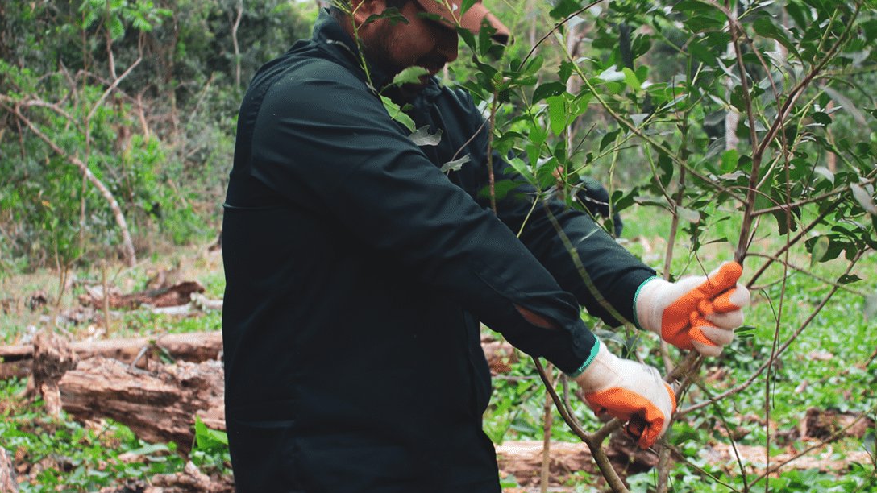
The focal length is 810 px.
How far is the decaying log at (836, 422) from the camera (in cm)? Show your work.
Endpoints: (799, 422), (873, 422)
Physical size ≈ 38.5 cm
Size in pixels = 873 − 799 = 74 px
Distance = focal length × physical size / size in pixels = 810 × 38.5 / 74 = 421.4 cm
